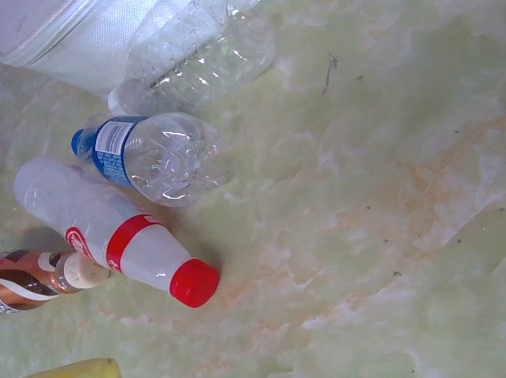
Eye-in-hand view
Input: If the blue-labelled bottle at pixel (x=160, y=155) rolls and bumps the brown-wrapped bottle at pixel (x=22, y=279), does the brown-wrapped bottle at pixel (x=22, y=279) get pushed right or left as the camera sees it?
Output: left
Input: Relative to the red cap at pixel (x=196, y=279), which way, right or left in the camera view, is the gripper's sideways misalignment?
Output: right
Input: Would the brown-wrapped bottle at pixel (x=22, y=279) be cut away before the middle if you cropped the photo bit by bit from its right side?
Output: no
